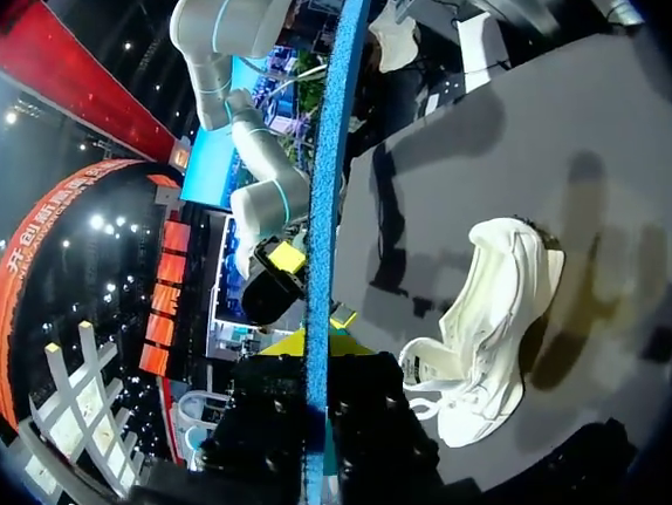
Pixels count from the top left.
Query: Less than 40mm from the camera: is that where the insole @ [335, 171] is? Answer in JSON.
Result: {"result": false}
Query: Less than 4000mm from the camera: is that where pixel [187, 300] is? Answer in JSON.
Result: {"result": false}
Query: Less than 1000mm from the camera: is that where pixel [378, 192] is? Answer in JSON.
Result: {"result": true}
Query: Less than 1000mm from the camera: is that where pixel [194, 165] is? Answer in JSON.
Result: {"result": false}
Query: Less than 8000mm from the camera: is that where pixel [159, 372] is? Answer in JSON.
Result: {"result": true}
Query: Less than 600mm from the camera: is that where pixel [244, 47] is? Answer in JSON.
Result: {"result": true}
